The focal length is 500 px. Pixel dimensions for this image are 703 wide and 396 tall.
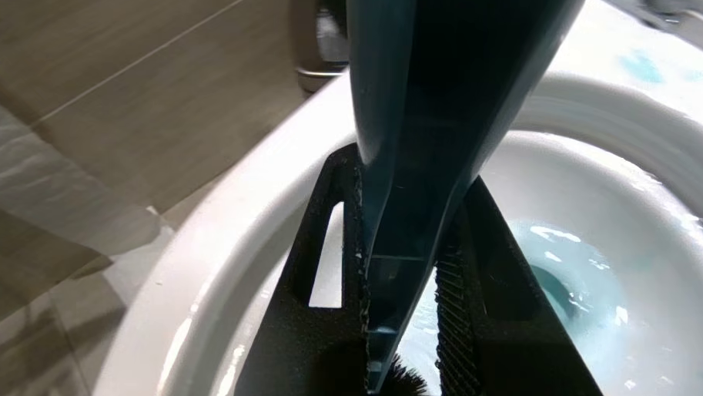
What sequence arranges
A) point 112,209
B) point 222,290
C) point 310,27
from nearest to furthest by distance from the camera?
point 222,290
point 310,27
point 112,209

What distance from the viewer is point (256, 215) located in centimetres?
31.0

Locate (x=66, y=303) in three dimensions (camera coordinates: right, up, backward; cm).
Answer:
(-45.0, -16.5, -78.2)

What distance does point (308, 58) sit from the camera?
532 mm

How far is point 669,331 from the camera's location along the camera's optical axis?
1.175 ft

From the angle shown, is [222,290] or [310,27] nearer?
[222,290]

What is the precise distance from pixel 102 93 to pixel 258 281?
1.353 ft

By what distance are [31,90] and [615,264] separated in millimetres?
623

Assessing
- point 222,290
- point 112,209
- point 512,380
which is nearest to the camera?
point 512,380

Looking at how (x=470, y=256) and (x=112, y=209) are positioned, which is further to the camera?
(x=112, y=209)

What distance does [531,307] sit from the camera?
0.268 ft

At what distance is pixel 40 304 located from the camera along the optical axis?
30.99 inches

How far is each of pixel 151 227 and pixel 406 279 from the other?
0.74 m

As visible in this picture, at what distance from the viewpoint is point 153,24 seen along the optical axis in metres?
0.58

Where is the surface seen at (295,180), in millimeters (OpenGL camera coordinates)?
(-36, 12, -318)

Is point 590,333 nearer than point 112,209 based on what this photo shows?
Yes

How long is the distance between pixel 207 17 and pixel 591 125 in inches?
18.83

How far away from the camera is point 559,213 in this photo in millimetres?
418

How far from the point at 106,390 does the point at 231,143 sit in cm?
57.2

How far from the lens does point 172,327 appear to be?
0.28m

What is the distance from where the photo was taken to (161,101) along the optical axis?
67.0 centimetres

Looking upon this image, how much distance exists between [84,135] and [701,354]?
680 millimetres

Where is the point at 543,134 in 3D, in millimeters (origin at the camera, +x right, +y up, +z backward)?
(146, 49, -374)
